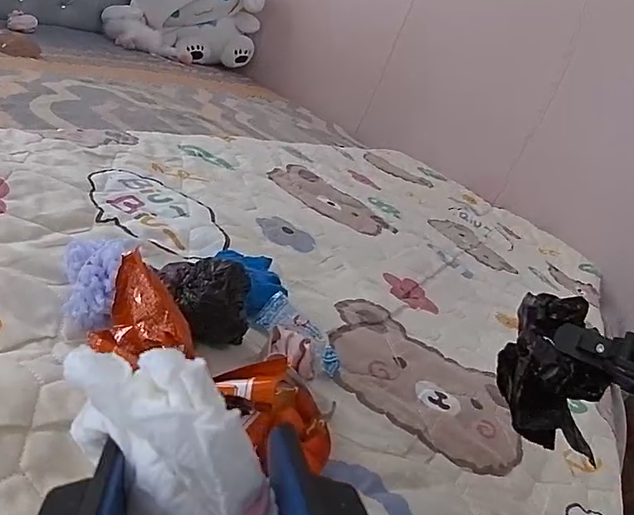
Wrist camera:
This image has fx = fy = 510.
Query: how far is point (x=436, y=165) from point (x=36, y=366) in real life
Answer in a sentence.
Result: Measured point to point, point (x=36, y=366) and point (x=436, y=165) are 1.756 m apart.
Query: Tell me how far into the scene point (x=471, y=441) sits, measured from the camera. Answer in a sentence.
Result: Seen from the camera, point (x=471, y=441) lies at a depth of 0.413 m.
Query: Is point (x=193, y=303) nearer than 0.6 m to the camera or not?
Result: Yes
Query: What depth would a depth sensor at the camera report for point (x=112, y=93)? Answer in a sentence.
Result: The estimated depth of point (x=112, y=93) from the camera is 1.079 m.
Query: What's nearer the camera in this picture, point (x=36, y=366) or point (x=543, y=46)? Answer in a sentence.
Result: Out of point (x=36, y=366) and point (x=543, y=46), closest to the camera is point (x=36, y=366).
